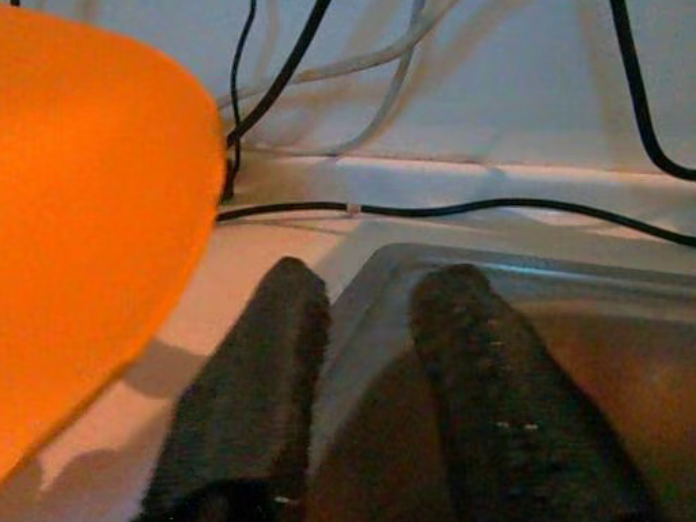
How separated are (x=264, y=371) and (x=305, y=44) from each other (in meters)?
0.253

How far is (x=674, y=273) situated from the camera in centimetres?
28.8

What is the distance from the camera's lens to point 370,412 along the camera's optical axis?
22.0cm

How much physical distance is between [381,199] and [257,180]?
0.319ft

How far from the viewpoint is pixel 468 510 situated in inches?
2.61

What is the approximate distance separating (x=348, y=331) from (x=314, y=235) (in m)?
0.116

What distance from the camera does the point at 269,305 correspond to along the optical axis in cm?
8.4

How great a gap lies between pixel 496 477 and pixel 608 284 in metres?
0.250

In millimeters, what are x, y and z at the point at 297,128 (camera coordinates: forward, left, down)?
(387, 37, -96)

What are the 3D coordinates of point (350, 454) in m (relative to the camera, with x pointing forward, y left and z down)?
(0.205, 0.000, 0.072)

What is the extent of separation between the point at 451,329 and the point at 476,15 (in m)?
0.279

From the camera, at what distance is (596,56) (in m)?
0.299

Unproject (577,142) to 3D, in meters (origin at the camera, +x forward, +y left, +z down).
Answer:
(0.329, -0.139, -0.072)

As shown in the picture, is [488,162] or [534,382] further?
[488,162]

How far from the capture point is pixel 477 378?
0.238ft

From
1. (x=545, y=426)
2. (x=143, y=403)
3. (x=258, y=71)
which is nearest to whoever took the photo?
(x=545, y=426)

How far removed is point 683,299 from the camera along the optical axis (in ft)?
0.888

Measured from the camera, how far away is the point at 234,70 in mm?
371

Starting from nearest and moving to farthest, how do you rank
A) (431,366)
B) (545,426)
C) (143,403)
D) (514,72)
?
(545,426), (431,366), (143,403), (514,72)

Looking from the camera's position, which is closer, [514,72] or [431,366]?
[431,366]

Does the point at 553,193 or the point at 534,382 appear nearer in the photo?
the point at 534,382

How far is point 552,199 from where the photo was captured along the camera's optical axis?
34.3cm

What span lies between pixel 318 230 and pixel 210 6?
170mm
